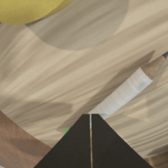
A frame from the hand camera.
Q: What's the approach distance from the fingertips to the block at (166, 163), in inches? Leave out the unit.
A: 0.6
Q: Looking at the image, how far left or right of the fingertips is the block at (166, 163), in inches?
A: right: 5.5
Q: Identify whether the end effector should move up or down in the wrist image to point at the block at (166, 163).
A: down
